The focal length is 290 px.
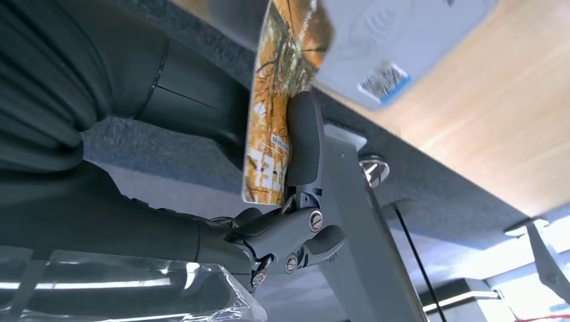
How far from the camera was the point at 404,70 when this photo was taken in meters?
0.162

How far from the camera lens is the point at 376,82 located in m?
0.167

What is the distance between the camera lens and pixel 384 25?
0.142 m

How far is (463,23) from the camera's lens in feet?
0.474

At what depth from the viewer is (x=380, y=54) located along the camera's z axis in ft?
0.504

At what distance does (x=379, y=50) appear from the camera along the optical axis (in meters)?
0.152

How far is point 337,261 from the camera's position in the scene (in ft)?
3.446
